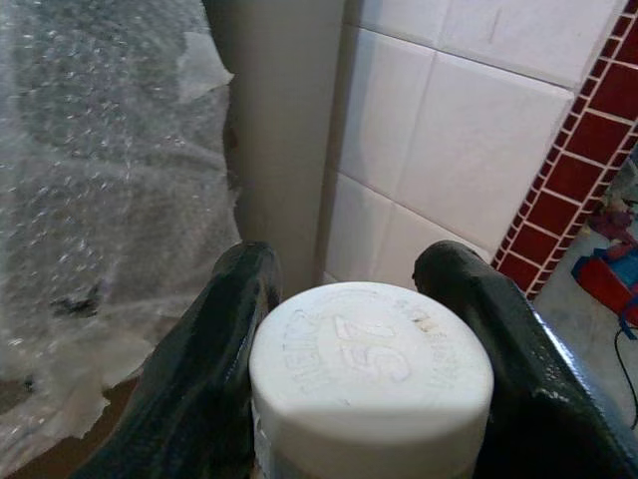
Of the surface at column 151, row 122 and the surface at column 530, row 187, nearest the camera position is the surface at column 151, row 122.
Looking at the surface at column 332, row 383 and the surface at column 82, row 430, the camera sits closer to the surface at column 332, row 383.
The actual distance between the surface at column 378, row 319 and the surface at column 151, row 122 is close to 0.254 m.
